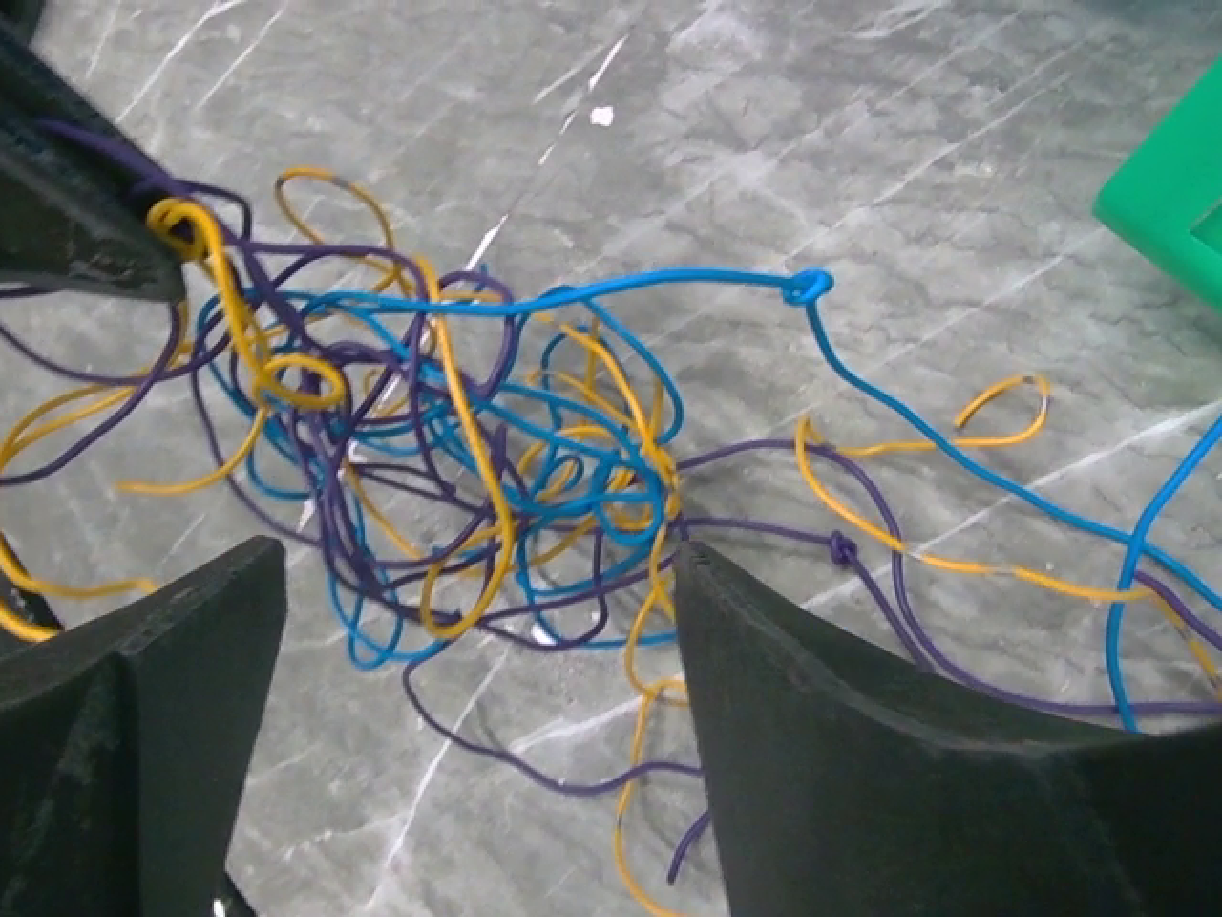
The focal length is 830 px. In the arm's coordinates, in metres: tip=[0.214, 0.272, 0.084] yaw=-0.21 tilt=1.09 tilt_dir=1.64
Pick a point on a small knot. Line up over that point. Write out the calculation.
Small knot: at (844, 549)
Going straight down, the gripper lands at: (618, 564)
Offset right in the picture ≈ 0.054 m
Offset up in the picture ≈ 0.003 m
Picture right, in the arm's axes = (cos(yaw), sin(yaw)) = (cos(-0.21), sin(-0.21)) = (0.978, -0.208)
Picture up, in the arm's axes = (-sin(yaw), cos(yaw)) = (0.208, 0.978)
Move = offset right × picture right + offset up × picture up = 0.054 × (0.978, -0.208) + 0.003 × (0.208, 0.978) = (0.053, -0.008) m
New position = tip + move = (0.214, 0.272) + (0.053, -0.008) = (0.267, 0.264) m
Length of the move = √(0.053² + (-0.008)²) = 0.054 m
Already lined up (within 0.02 m)? 0.054 ≥ 0.02, so no
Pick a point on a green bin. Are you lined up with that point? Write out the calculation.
Green bin: at (1198, 201)
Going straight down, the gripper lands at: (618, 564)
Offset right in the picture ≈ 0.117 m
Offset up in the picture ≈ 0.058 m
Picture right, in the arm's axes = (cos(yaw), sin(yaw)) = (cos(-0.21), sin(-0.21)) = (0.978, -0.208)
Picture up, in the arm's axes = (-sin(yaw), cos(yaw)) = (0.208, 0.978)
Move = offset right × picture right + offset up × picture up = 0.117 × (0.978, -0.208) + 0.058 × (0.208, 0.978) = (0.126, 0.032) m
New position = tip + move = (0.214, 0.272) + (0.126, 0.032) = (0.340, 0.304) m
Length of the move = √(0.126² + 0.032²) = 0.130 m
Lined up (within 0.02 m)? 0.130 ≥ 0.02, so no
